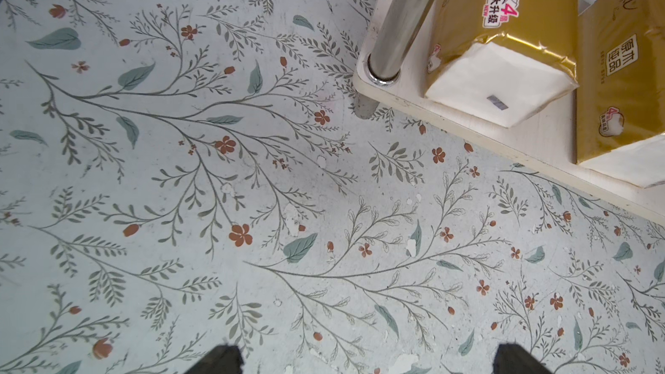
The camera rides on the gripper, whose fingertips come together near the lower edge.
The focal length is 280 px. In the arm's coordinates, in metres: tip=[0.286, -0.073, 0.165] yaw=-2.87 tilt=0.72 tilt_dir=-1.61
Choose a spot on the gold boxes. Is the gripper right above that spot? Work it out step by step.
Gold boxes: pixel (655, 75)
Going straight down, the gripper lands at: (327, 301)
Error right in the picture ≈ 0.224 m
Error up in the picture ≈ 0.156 m
Picture right, in the arm's axes = (cos(yaw), sin(yaw)) = (cos(-2.87), sin(-2.87)) = (-0.963, -0.268)
Picture up, in the arm's axes = (-sin(yaw), cos(yaw)) = (0.268, -0.963)
Move = error right × picture right + error up × picture up = 0.224 × (-0.963, -0.268) + 0.156 × (0.268, -0.963) = (-0.174, -0.210) m
Goal = tip + move = (0.286, -0.073) + (-0.174, -0.210) = (0.112, -0.283) m
Length of the move = √((-0.174)² + (-0.210)²) = 0.273 m
Lined up (within 0.02 m)? 0.273 ≥ 0.02, so no
